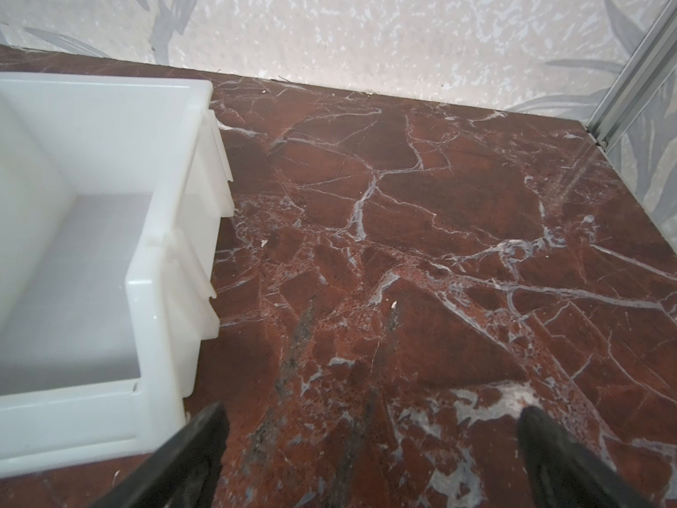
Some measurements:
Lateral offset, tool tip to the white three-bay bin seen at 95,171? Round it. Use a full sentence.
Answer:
The side offset from the fingertips to the white three-bay bin seen at 95,171 works out to 19 centimetres left.
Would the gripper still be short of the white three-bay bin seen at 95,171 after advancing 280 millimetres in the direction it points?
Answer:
no
